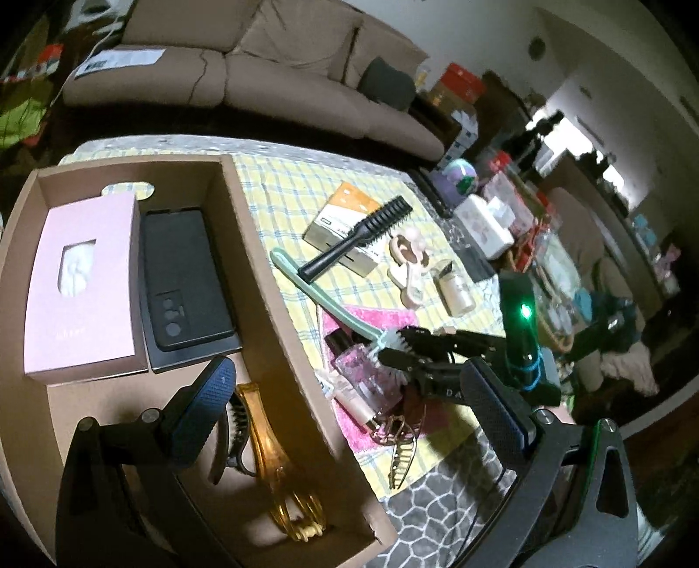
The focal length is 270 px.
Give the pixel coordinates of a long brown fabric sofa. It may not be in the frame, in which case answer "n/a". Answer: <271, 83>
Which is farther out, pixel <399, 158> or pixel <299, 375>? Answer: pixel <399, 158>
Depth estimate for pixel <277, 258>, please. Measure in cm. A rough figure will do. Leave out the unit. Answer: 30
